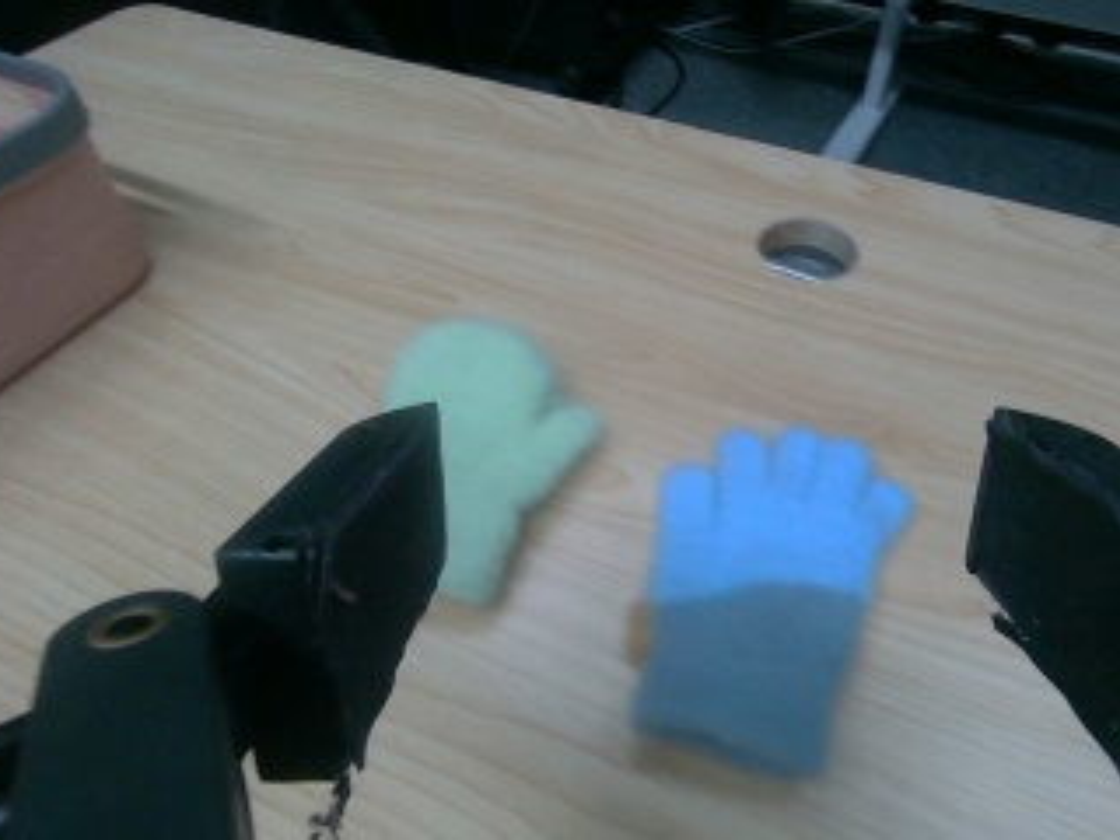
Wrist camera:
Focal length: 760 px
I'm curious how wide the bright blue fingered glove at pixel (768,579) is. Use millimetres. Roughly is fine. Just the number.
69
Give the 3D distance separating the pale green mitten at pixel (488,439) and the bright blue fingered glove at pixel (768,579). Use millimetres. Roughly is fine. Just the number.
110
Say the depth of the pale green mitten at pixel (488,439). Use millimetres. Roughly is fine. Just the number.
275
Depth to the bright blue fingered glove at pixel (768,579), please. Use millimetres. Roughly is fine. Just the number.
249
